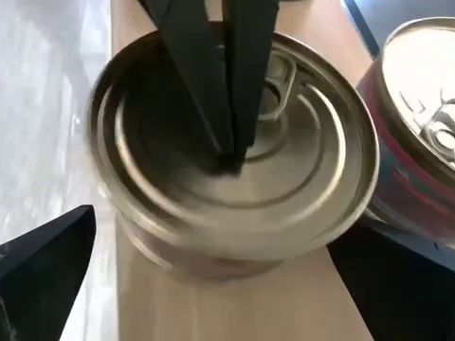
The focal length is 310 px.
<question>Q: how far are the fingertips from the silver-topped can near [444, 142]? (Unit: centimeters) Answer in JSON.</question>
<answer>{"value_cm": 8.0}</answer>
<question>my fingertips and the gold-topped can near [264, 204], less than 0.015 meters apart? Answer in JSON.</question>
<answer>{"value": false}</answer>
